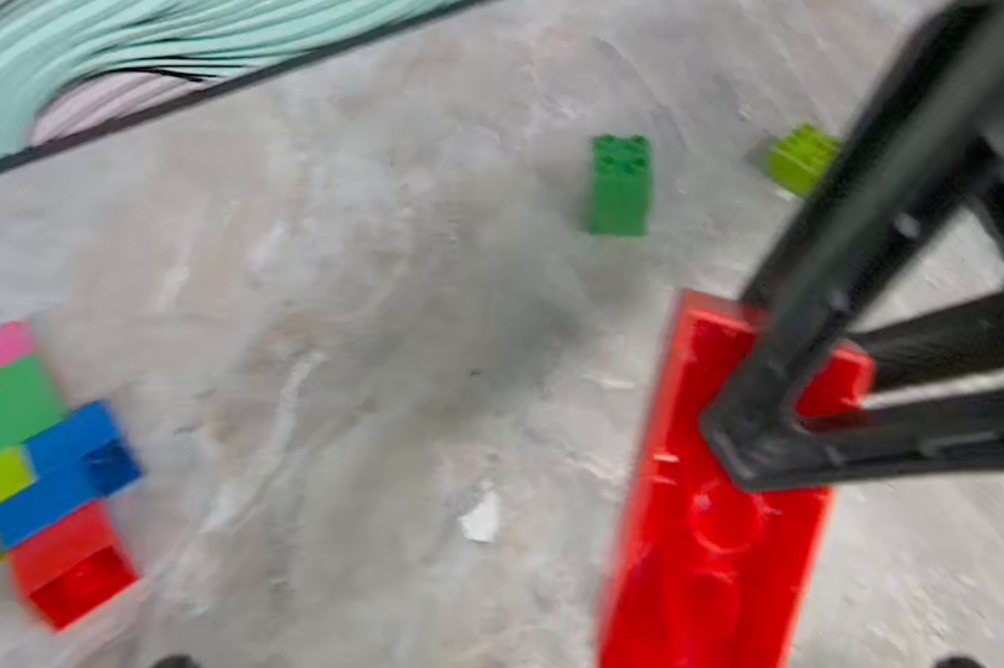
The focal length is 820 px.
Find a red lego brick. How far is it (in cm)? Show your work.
Position in the image: (710, 545)
Edge pixels: (631, 482), (824, 534)
Size in pixels = √((824 − 631)² + (534 − 482)²) = 200 px
True size ≈ 3.6 cm
Depth = focal length × true size / size in pixels = 820 × 3.6 / 200 = 14.8 cm
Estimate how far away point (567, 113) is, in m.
0.519
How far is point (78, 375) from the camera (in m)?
0.373
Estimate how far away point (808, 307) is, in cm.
13.0
